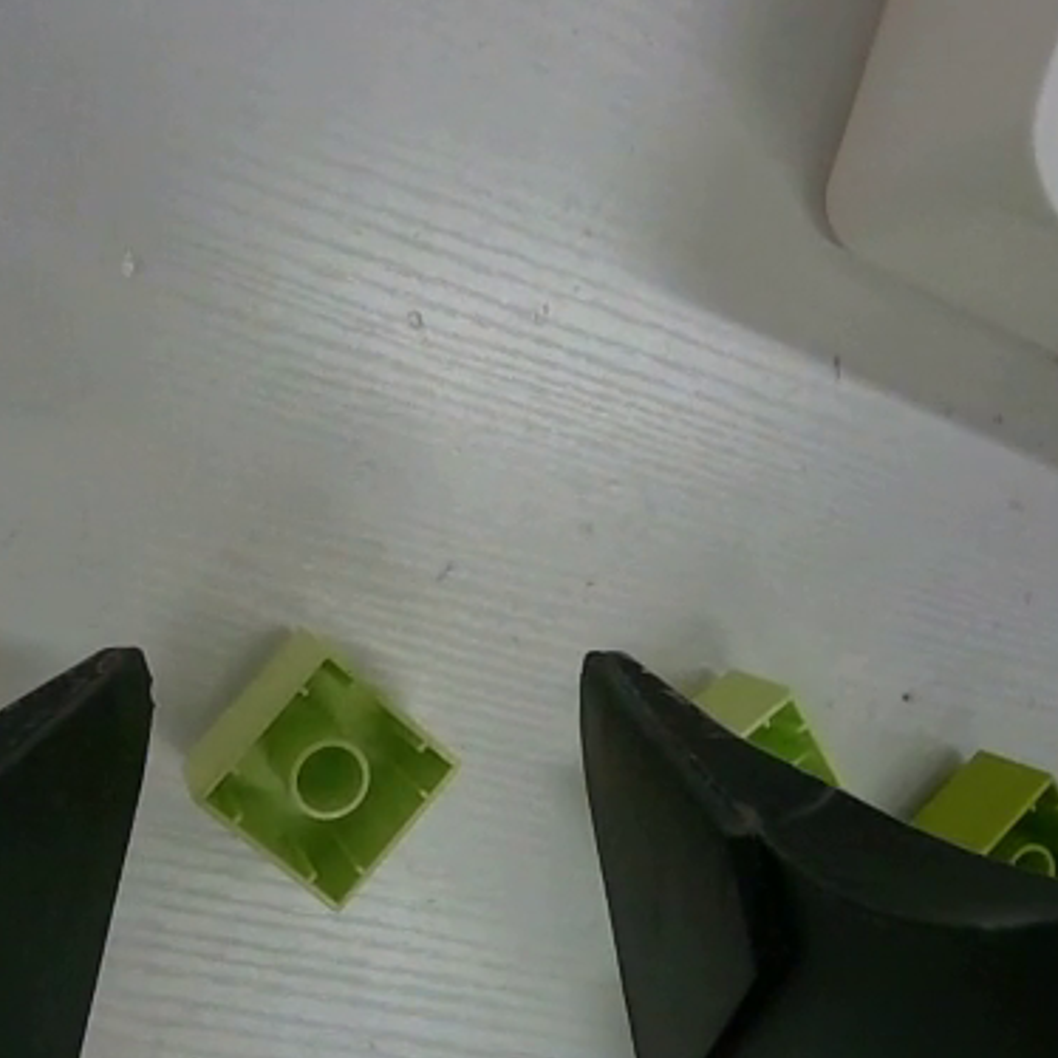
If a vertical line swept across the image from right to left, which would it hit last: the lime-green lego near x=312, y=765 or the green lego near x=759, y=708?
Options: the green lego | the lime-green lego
the lime-green lego
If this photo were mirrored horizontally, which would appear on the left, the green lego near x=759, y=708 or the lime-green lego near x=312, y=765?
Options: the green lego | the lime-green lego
the green lego
